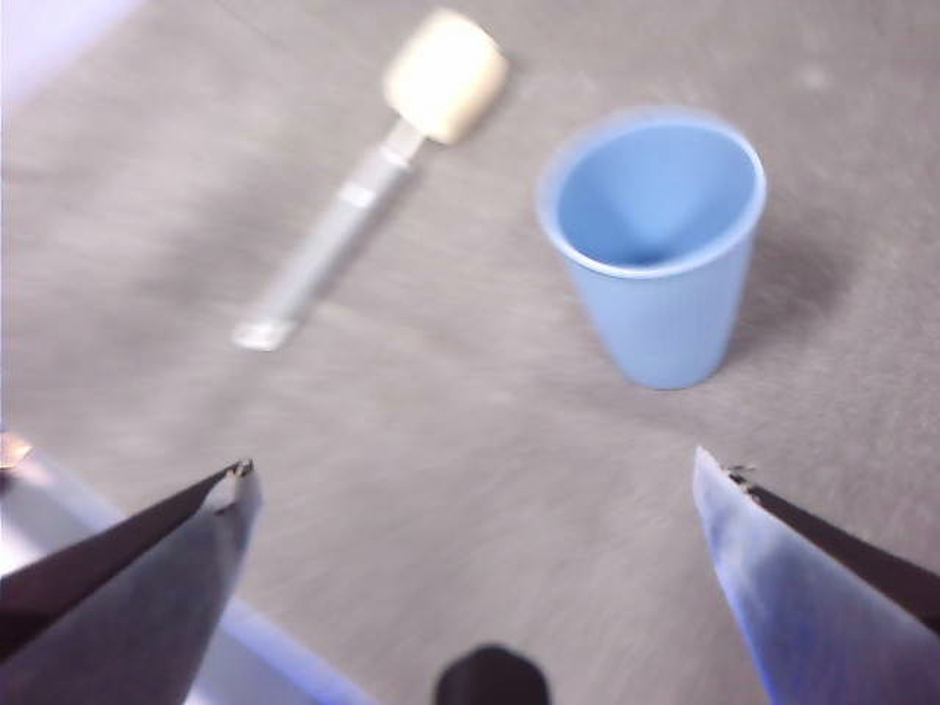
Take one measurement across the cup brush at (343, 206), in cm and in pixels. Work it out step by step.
Physical span ≈ 27.4 cm
Opposite edges: (236, 342), (484, 29)
Apparent span = sqrt((484 - 236)^2 + (342 - 29)^2) = 399 px
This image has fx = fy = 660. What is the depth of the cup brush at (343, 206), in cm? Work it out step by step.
Distance = focal length * physical span / apparent span = 660 * 27.4 / 399 = 45.3 cm
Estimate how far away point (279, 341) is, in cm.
41.9
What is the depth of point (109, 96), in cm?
65.7
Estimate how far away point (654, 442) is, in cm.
31.7
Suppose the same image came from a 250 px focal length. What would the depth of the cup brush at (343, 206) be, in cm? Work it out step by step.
Distance = focal length * physical span / apparent span = 250 * 27.4 / 399 = 17.2 cm
